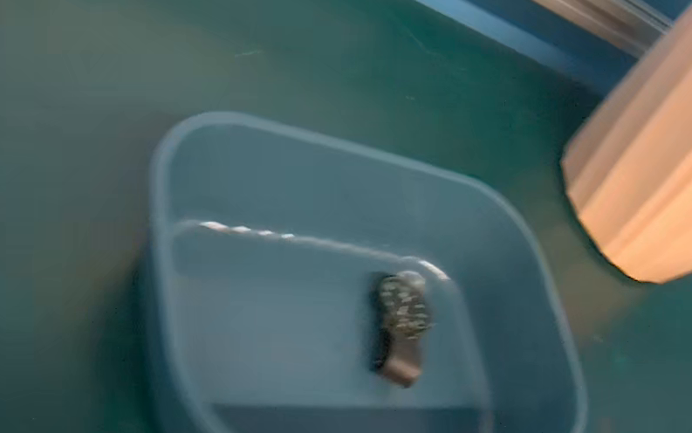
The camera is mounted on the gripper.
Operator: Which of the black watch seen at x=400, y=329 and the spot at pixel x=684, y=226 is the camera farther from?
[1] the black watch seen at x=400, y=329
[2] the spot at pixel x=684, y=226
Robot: [2]
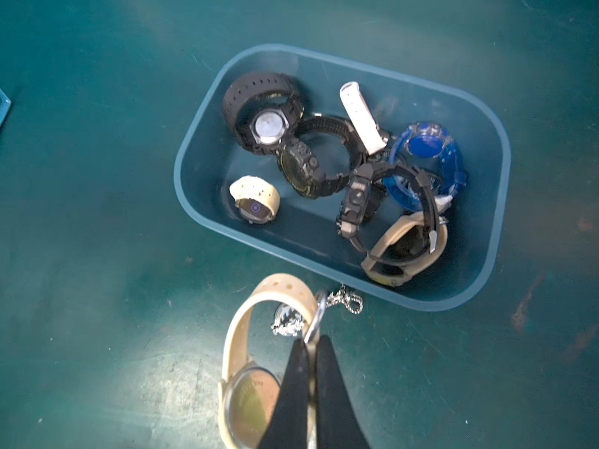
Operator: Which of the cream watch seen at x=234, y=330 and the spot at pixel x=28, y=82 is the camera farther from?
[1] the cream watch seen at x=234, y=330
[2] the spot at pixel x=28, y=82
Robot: [2]
